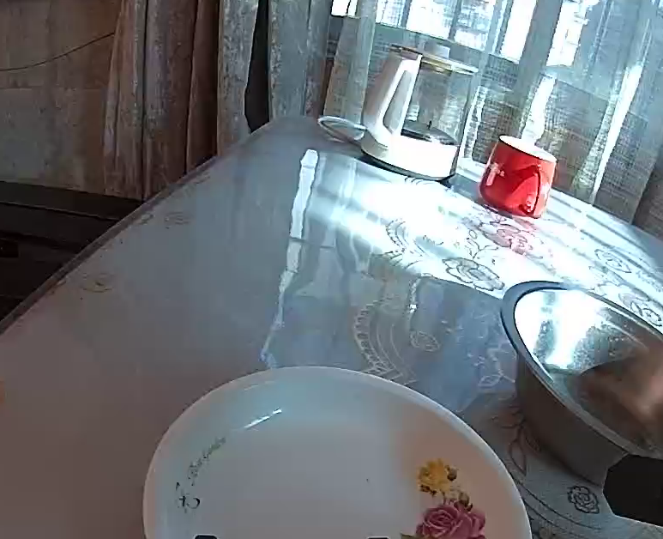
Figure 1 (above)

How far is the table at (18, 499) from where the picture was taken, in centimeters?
About 17.5 centimeters.
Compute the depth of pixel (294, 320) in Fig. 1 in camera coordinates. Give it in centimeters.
About 33.1 centimeters.
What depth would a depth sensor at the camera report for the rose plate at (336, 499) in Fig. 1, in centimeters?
About 21.1 centimeters.
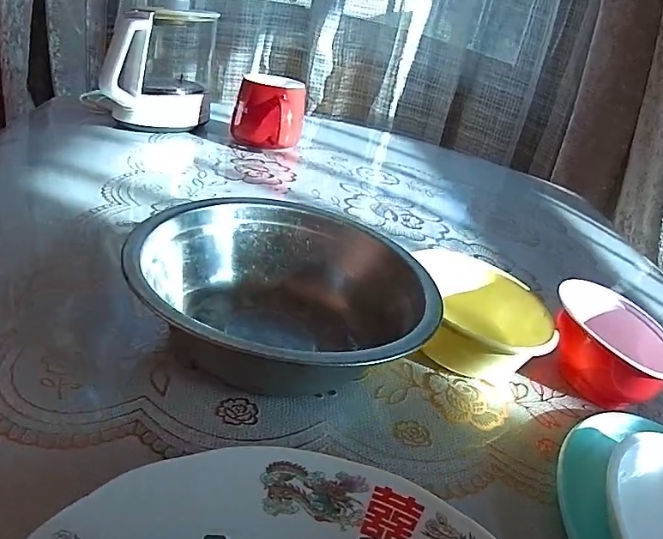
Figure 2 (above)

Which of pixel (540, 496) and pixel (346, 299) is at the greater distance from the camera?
Pixel (346, 299).
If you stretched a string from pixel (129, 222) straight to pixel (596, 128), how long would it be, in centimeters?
About 100.6 centimeters.
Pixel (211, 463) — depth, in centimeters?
About 17.6 centimeters.
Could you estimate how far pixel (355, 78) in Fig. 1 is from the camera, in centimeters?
About 106.0 centimeters.
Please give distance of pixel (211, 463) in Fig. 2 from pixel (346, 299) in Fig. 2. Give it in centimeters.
About 17.9 centimeters.
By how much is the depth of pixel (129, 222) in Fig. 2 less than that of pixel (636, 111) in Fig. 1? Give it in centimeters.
60.8 centimeters.
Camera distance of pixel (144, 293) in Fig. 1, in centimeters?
About 32.7 centimeters.
